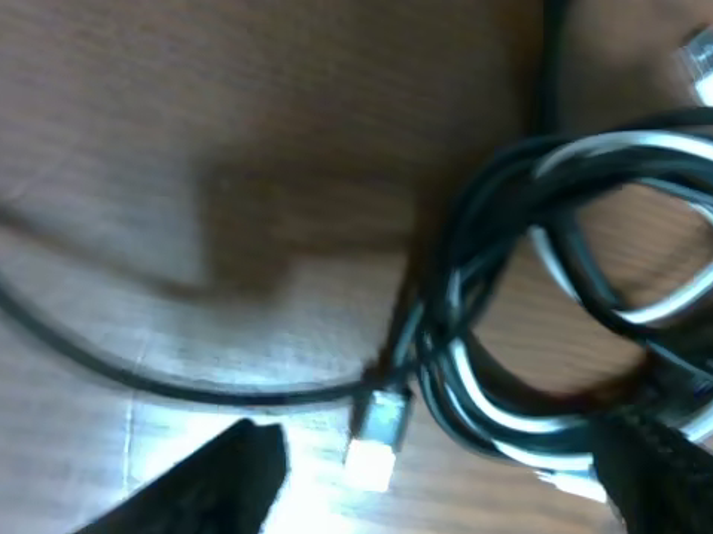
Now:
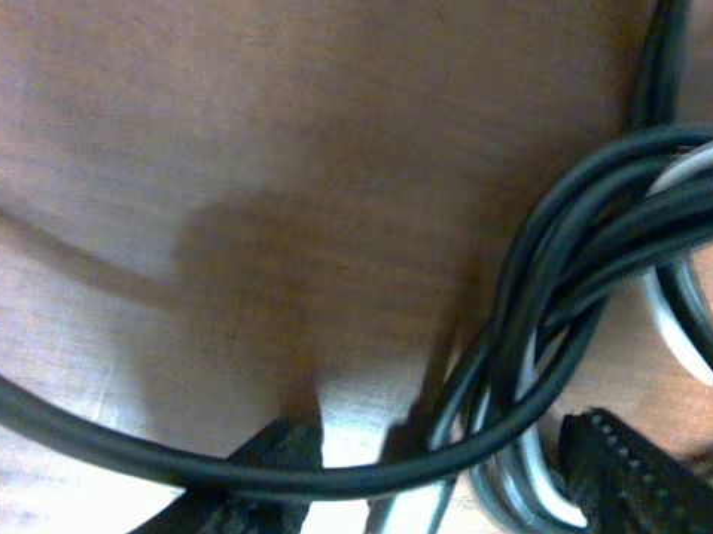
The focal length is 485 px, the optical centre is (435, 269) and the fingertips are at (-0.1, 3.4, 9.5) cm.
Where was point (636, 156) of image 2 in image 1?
[527, 154]
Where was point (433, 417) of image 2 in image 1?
[394, 346]
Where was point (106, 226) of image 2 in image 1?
[130, 219]
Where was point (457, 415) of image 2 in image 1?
[413, 346]
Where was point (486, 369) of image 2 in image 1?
[431, 309]
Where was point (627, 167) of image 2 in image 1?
[520, 161]
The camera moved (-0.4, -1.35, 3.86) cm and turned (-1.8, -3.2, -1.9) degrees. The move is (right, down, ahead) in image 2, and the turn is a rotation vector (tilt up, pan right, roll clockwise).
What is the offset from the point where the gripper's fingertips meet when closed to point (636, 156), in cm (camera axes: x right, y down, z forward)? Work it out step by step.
Same point in image 1: (527, 154)
Lens distortion: small
Without the rotation = (527, 154) rotated by (1.8, 3.2, 1.9) degrees = (560, 140)
Shift in x = 560 − 636 = -76 px
Pixels from centre = 560 − 435 = 125 px
Depth = (focal length × move right − pixels from centre × move ahead) ÷ shift = (485 × (-0.4) − 125 × 3.86) ÷ (-76) = (-194 − 482.5) ÷ (-76) = -676.5 ÷ (-76) = 8.9 cm
Right of the camera = (x − centre x) × depth ÷ focal length = (636 − 435) × 8.9 ÷ 485 = 3.7 cm
Down from the camera = (y − centre y) × depth ÷ focal length = (156 − 269) × 8.9 ÷ 485 = -2.1 cm
From the fingertips = (right, down, depth) − fingertips = (3.7, -2.1, 8.9) − (-0.1, 3.4, 9.5) = (3.8, -5.5, -0.6) cm
Is that point where the fingertips would close? no
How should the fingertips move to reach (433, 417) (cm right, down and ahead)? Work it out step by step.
Same point in image 1: (394, 346)
Lens distortion: small
Without the rotation = (394, 346) rotated by (1.8, 3.2, 1.9) degrees = (419, 329)
Shift in y = 329 − 417 = -88 px
Pixels from centre = 329 − 269 = 60 px
Depth = (focal length × move down − pixels from centre × move ahead) ÷ shift = (485 × (-1.35) − 60 × 3.86) ÷ (-88) = (-654.75 − 231.6) ÷ (-88) = -886.35 ÷ (-88) = 10.1 cm
Right of the camera = (x − centre x) × depth ÷ focal length = (433 − 435) × 10.1 ÷ 485 = 0.0 cm
Down from the camera = (y − centre y) × depth ÷ focal length = (417 − 269) × 10.1 ÷ 485 = 3.1 cm
From the fingertips = (right, down, depth) − fingertips = (0.0, 3.1, 10.1) − (-0.1, 3.4, 9.5) = (0.1, -0.3, 0.6) cm
Is that point where the fingertips would close? maybe
